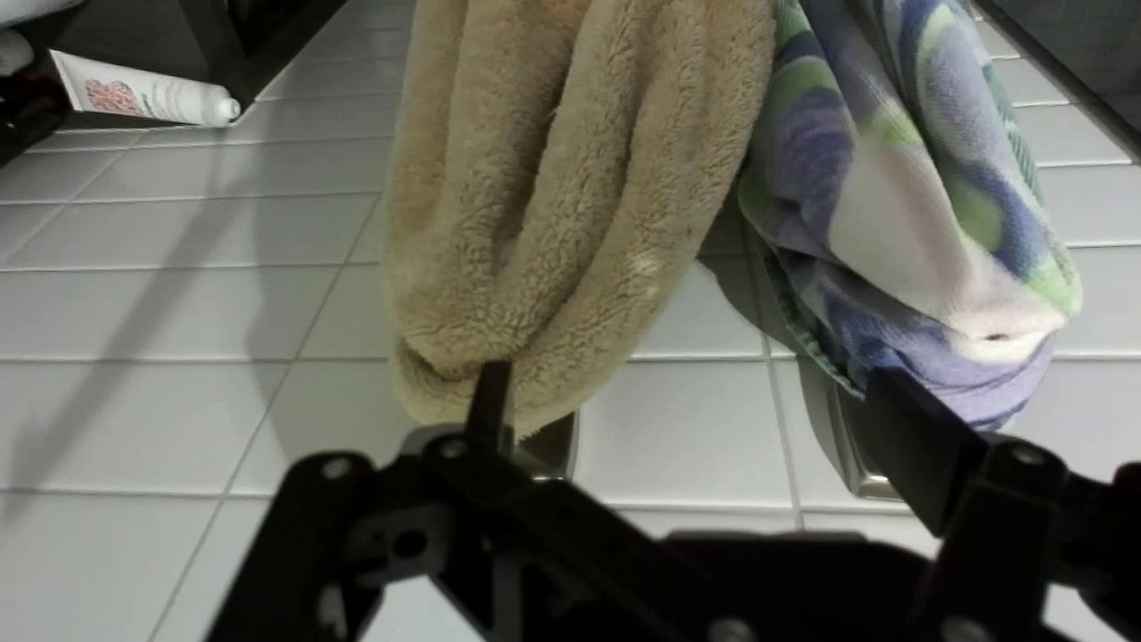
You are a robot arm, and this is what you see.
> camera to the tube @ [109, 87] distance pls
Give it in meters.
0.483 m
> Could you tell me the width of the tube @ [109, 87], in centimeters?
3.5 cm
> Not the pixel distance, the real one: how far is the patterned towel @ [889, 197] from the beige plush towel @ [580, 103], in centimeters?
11.0 cm
